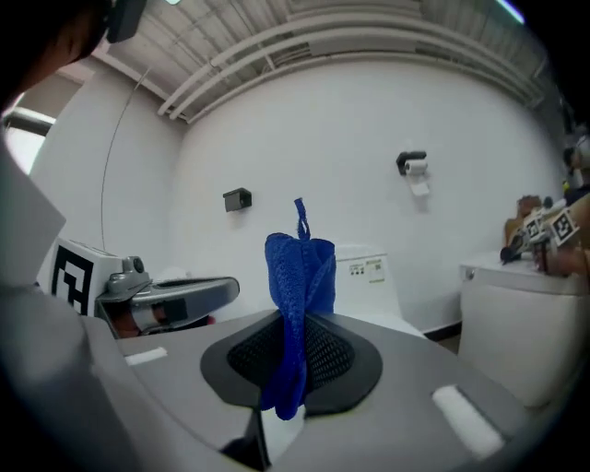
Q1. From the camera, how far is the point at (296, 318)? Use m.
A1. 0.094 m.

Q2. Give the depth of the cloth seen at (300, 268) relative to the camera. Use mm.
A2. 107 mm.

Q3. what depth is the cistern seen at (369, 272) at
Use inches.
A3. 16.4 in.

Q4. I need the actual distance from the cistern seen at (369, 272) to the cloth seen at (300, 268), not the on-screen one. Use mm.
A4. 397 mm.

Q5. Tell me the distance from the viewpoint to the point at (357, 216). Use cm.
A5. 74.9 cm.

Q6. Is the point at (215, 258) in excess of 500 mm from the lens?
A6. Yes.

